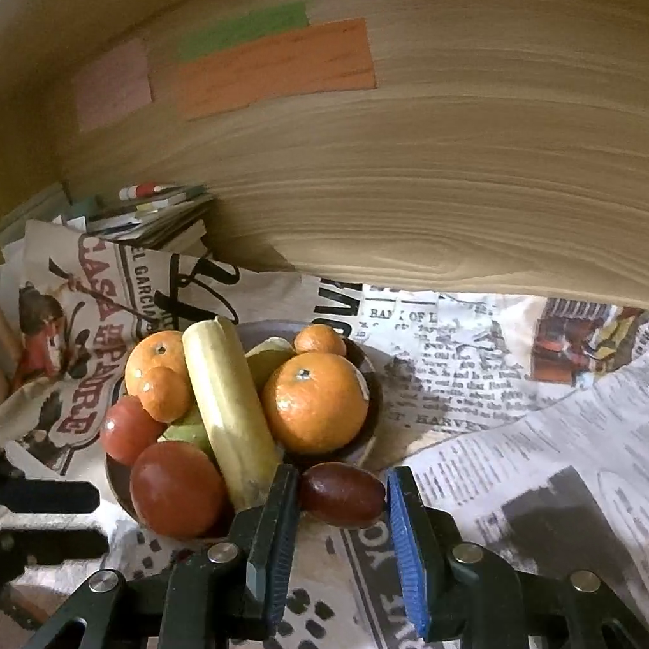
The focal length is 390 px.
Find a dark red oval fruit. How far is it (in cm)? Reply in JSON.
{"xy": [342, 493], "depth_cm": 11.3}
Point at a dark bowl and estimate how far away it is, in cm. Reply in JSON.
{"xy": [373, 407], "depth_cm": 23.9}
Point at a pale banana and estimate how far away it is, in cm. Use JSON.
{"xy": [226, 407], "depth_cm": 19.4}
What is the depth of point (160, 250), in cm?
33.1
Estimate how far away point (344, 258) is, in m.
0.361
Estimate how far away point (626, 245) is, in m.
0.241
